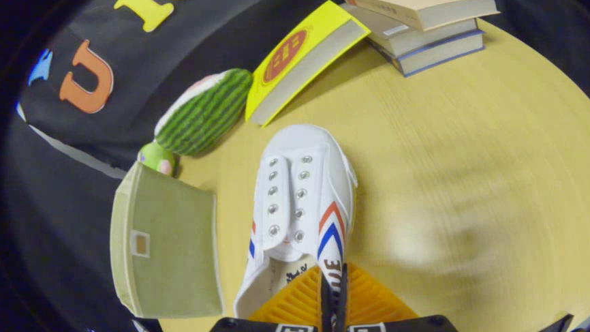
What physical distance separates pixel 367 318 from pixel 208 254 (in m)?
0.336

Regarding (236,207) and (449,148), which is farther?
(236,207)

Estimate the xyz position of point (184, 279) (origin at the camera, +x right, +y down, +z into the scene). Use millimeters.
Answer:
(-185, 198, 268)

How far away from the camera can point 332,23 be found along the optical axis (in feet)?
0.818

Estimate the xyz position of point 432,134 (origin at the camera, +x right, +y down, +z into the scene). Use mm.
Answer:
(154, -43, 211)

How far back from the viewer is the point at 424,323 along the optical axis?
51 millimetres

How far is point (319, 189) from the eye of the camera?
15.7cm

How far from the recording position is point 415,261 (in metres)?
0.165

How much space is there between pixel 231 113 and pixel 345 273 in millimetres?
414

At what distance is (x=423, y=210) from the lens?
18.4 cm

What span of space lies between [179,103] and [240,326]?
17.92 inches

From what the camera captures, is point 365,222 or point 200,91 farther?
point 200,91

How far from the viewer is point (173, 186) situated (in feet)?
1.099

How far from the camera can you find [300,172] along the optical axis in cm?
17.3

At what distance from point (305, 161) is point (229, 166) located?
27.5 centimetres

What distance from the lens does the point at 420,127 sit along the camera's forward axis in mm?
224

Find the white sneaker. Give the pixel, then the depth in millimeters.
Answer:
(301,200), 159 millimeters

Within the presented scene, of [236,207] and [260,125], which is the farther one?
[260,125]
